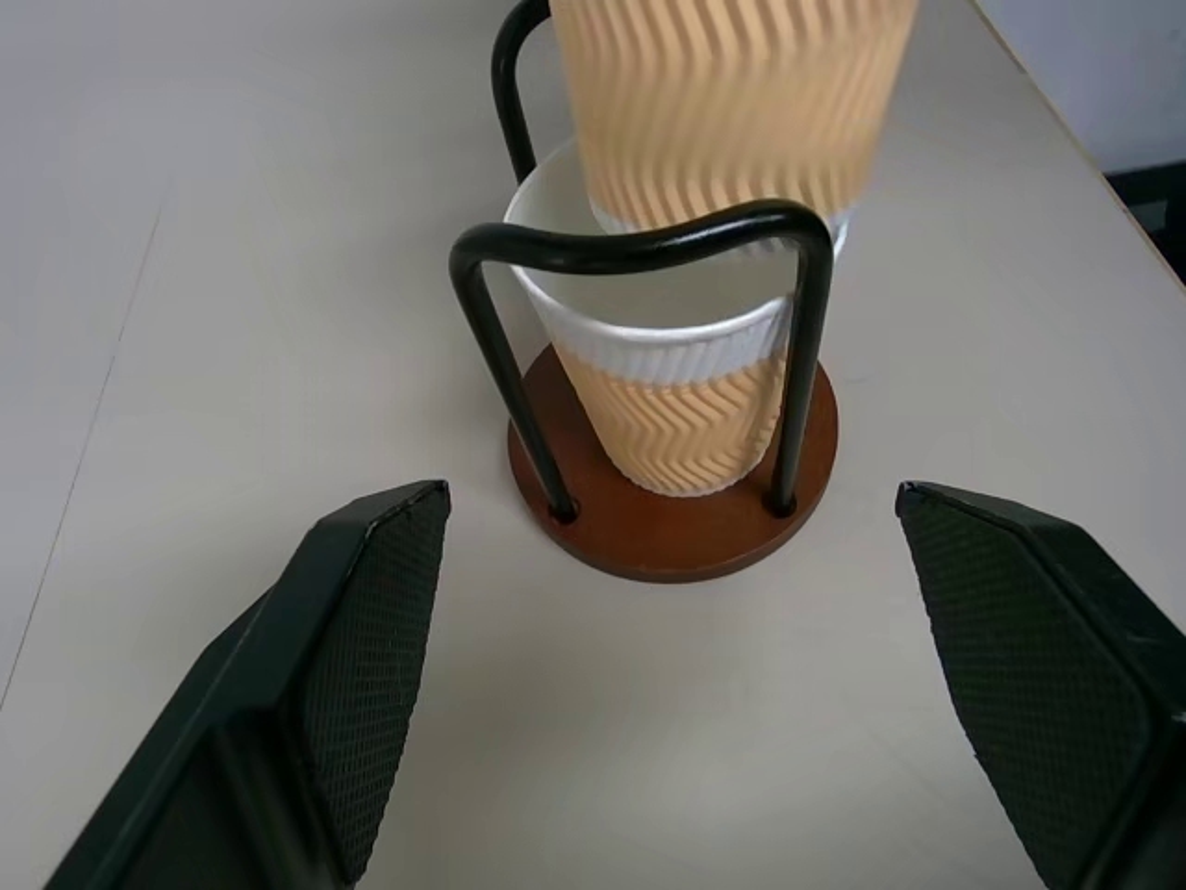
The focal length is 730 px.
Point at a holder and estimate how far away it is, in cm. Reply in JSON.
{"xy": [632, 533], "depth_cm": 20.7}
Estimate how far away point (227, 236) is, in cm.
32.2
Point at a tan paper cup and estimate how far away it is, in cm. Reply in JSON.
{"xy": [710, 102], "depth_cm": 10.9}
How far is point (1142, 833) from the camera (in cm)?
6.1
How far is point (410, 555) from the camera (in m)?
0.09
